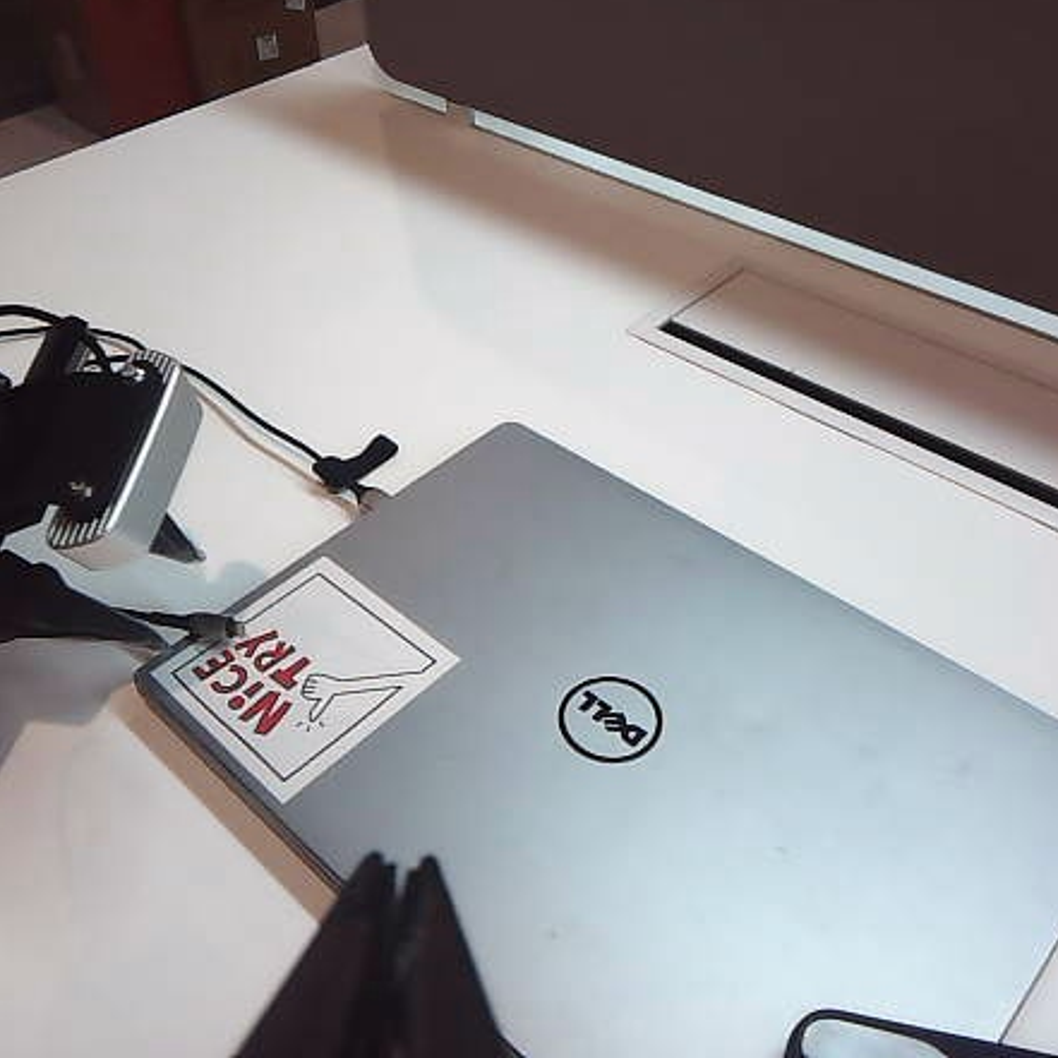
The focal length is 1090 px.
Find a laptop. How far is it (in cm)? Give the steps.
Pixel: (684, 744)
Opposite edges: (254, 590), (1019, 1011)
Span in pixels = sqrt((1019 - 254)^2 + (1011 - 590)^2) = 873 px
Real span ≈ 32.5 cm
Distance from the camera = focal length * real span / span in pixels = 1090 * 32.5 / 873 = 40.6 cm
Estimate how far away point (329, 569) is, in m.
0.49
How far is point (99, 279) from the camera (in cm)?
72.9
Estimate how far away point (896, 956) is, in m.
0.35
